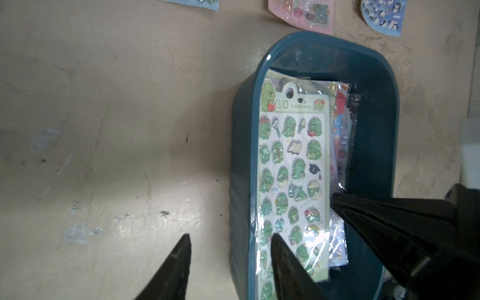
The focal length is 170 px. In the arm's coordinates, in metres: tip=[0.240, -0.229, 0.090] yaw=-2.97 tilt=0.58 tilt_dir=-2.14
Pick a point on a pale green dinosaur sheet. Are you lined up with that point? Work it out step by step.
Pale green dinosaur sheet: at (290, 169)
Where the gripper would land: (201, 197)
Gap right in the picture ≈ 0.086 m
Gap up in the picture ≈ 0.024 m
Picture right, in the arm's axes = (cos(yaw), sin(yaw)) = (cos(-2.97), sin(-2.97)) = (-0.985, -0.171)
Picture up, in the arm's axes = (-sin(yaw), cos(yaw)) = (0.171, -0.985)
Move = gap right × picture right + gap up × picture up = 0.086 × (-0.985, -0.171) + 0.024 × (0.171, -0.985) = (-0.081, -0.038) m
New position = tip + move = (0.240, -0.229) + (-0.081, -0.038) = (0.159, -0.267) m
Length of the move = √((-0.081)² + (-0.038)²) = 0.089 m
Lined up (within 0.02 m)? 0.089 ≥ 0.02, so no
